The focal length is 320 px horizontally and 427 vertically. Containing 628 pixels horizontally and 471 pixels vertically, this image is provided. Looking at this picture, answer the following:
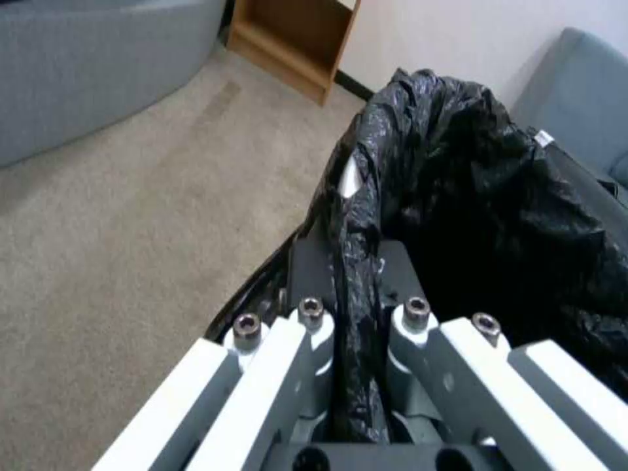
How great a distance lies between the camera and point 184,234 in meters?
0.559

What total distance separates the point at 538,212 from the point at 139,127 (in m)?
0.716

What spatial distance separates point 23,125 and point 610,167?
1.897 metres

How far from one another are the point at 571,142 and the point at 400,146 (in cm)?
159.8

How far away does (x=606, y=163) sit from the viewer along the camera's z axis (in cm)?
133.5

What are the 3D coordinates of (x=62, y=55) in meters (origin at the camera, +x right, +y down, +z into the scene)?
(-0.387, -0.204, 0.482)

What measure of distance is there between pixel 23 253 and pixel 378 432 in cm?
52.4

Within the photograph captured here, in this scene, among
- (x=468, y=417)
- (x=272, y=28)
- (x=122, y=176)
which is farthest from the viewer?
(x=272, y=28)

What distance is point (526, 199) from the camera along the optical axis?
19.6cm

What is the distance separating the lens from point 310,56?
1.295m

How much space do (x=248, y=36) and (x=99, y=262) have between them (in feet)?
2.926

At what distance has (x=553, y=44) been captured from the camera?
1.332 m

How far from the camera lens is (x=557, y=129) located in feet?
4.332

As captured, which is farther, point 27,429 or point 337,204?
point 27,429

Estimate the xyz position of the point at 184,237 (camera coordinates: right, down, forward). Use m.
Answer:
(-0.228, 0.005, 0.555)

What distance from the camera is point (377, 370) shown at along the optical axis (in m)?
0.085

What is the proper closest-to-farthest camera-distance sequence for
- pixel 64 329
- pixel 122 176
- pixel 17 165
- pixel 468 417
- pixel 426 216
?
pixel 468 417, pixel 426 216, pixel 64 329, pixel 17 165, pixel 122 176

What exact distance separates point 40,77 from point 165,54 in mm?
295

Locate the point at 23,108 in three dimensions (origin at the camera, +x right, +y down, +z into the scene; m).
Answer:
(-0.424, -0.136, 0.458)

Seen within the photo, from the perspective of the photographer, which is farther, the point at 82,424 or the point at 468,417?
the point at 82,424

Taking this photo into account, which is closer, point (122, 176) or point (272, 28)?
point (122, 176)

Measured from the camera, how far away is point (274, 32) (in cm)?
128.8

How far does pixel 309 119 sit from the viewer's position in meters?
1.097
